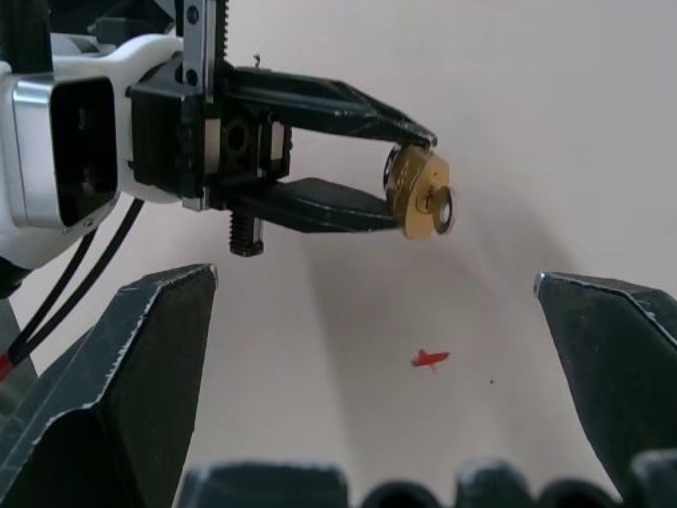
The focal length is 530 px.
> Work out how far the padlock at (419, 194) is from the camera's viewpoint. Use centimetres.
It's 16.7 centimetres away.
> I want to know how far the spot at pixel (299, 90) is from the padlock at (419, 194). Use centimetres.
Straight line: 5.3 centimetres.
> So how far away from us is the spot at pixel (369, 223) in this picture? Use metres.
It's about 0.176 metres away.
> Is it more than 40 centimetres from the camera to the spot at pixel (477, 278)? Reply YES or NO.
NO
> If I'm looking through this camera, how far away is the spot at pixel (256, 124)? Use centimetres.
18.8 centimetres or so.
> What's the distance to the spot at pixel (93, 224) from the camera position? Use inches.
Around 6.7 inches.
